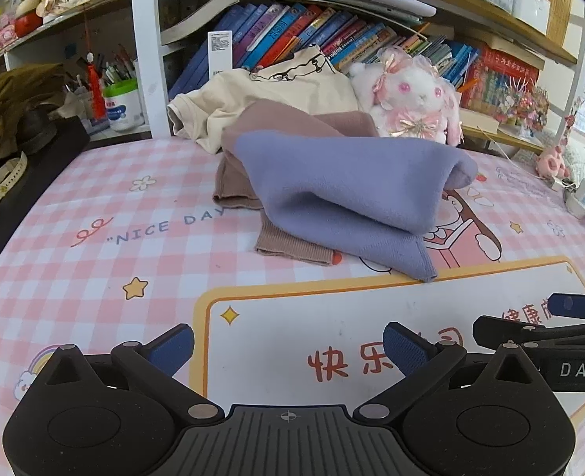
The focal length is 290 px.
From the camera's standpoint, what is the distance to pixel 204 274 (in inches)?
9.97

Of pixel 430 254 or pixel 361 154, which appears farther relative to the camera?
pixel 430 254

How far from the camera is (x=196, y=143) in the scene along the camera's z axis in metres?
0.453

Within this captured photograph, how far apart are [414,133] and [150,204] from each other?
0.412 meters

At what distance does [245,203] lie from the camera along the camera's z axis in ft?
1.059

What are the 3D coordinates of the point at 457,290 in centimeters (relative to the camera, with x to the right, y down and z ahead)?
(16.2, 4.9, 25.0)

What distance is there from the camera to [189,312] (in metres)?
0.224

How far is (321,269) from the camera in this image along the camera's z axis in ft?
0.867

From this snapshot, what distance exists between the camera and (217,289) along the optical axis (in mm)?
242

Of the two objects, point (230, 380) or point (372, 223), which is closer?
point (230, 380)

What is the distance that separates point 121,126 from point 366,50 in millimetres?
509

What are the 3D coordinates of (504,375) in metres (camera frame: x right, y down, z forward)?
(0.069, 0.043, 0.068)

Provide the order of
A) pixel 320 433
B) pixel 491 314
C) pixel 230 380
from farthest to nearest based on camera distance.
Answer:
pixel 491 314 → pixel 230 380 → pixel 320 433

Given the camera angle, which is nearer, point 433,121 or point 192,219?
point 192,219

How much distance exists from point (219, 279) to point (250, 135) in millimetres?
135

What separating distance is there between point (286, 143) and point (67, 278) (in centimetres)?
26.1

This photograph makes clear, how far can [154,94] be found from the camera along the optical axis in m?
0.420

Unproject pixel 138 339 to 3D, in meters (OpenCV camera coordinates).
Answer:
(-0.124, 0.080, 0.201)

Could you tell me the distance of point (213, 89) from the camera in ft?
1.331

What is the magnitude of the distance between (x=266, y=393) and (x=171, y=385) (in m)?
0.133

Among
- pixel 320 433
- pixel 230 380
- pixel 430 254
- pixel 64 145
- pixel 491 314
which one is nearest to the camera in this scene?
pixel 320 433

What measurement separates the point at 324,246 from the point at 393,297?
0.262 ft

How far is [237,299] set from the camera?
23.6 centimetres
